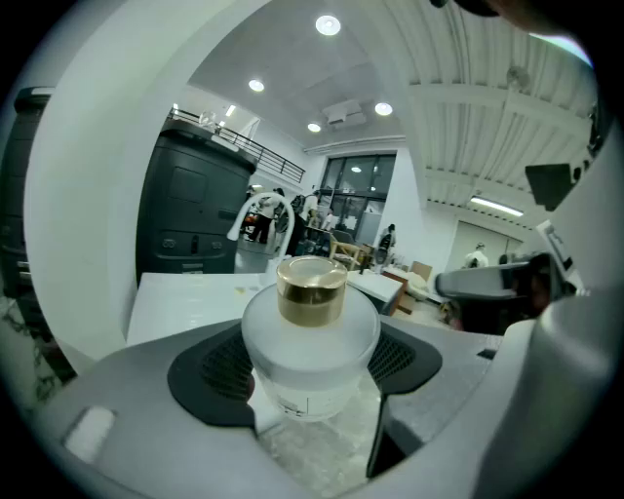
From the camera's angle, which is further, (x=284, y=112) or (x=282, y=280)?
(x=284, y=112)

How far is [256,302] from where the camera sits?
88mm

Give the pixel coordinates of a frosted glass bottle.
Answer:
(309, 336)

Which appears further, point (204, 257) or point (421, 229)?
point (421, 229)

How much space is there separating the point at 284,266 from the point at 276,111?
6411mm

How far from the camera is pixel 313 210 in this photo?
2725 mm

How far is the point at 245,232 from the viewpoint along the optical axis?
3753 mm

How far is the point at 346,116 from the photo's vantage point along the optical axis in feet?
13.020

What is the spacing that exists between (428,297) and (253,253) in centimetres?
436.5

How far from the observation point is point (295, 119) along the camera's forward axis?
4.508 metres

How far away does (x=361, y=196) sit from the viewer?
16.624 ft

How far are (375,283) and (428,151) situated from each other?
249.8 centimetres

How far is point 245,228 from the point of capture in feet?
12.205

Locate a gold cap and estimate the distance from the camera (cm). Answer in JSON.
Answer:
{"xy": [312, 289], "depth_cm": 6.4}

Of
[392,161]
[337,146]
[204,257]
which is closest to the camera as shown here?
[204,257]

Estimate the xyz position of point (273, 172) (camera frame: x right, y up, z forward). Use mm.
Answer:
(-1485, 2980, 5495)

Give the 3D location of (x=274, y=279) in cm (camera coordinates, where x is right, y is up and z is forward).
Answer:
(-13.4, -12.2, 53.5)

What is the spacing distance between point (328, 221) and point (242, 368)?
5878mm

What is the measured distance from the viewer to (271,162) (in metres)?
5.342
